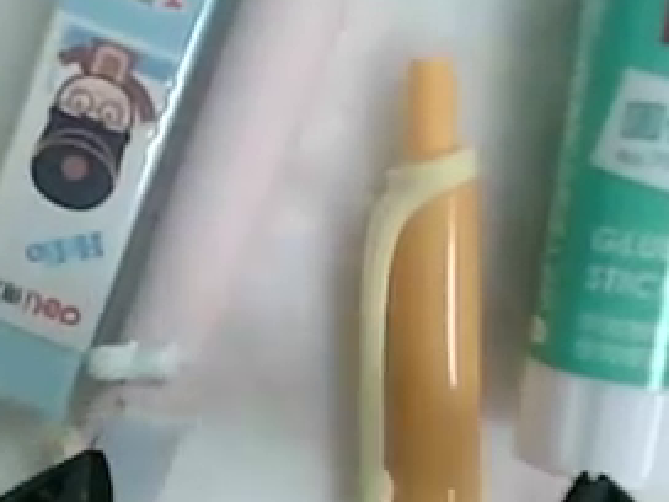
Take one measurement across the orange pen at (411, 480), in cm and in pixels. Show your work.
Real size ≈ 1.5 cm
Edges: (357, 481), (483, 479)
Apparent size = √((483 - 357)² + (481 - 479)²) = 126 px
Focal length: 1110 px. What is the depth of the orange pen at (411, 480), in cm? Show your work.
Distance = focal length × real size / apparent size = 1110 × 1.5 / 126 = 13.2 cm
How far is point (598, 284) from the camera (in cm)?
12.2
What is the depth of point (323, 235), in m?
0.136
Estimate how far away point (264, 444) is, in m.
0.143
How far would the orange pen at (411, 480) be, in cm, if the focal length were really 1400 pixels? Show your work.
Distance = focal length × real size / apparent size = 1400 × 1.5 / 126 = 16.7 cm
